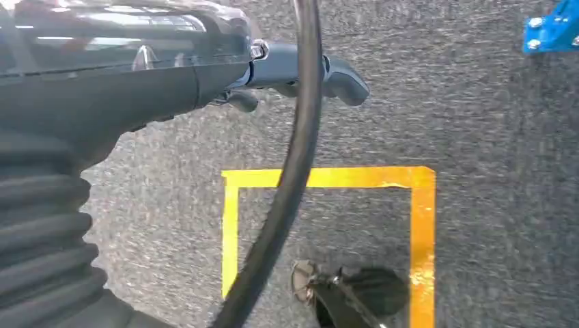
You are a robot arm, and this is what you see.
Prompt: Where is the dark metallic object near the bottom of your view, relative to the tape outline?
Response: Inside the tape outline

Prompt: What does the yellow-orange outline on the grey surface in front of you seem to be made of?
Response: It seems to be made of strips of adhesive tape.

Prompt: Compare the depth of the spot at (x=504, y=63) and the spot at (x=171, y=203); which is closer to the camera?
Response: spot at (x=504, y=63)

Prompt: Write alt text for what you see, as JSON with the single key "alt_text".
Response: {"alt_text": "A grey robot arm and a dark cable above a speckled grey surface marked with a yellow-orange tape outline."}

